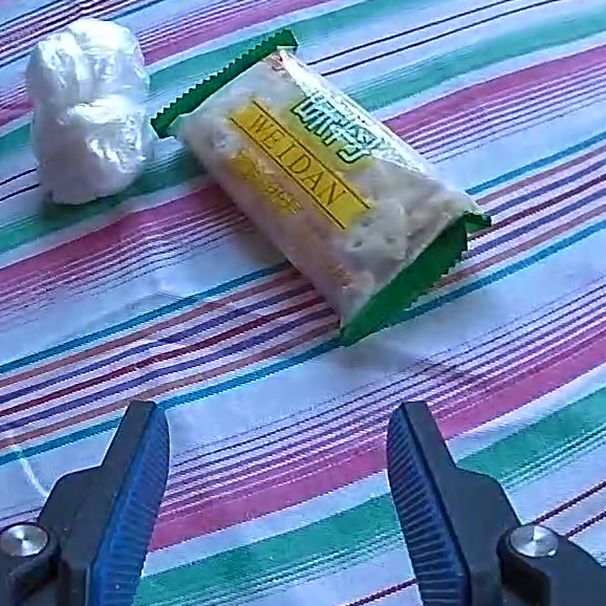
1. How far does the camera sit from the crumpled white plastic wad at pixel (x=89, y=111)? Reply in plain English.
The estimated depth of the crumpled white plastic wad at pixel (x=89, y=111) from the camera is 21.0 cm.
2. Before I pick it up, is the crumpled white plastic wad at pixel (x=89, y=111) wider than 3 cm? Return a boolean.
True
